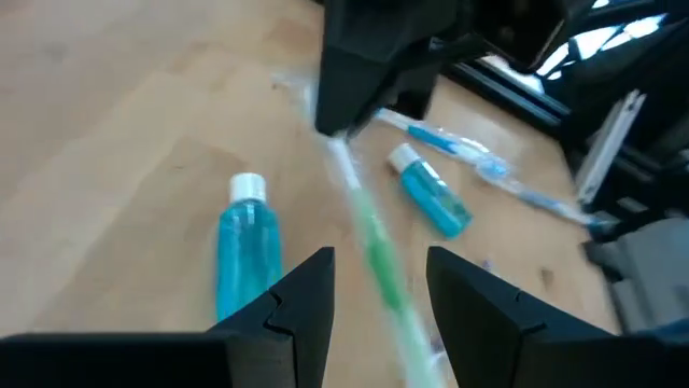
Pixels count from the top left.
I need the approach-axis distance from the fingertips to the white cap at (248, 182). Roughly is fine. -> 11 centimeters
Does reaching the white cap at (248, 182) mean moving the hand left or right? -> left
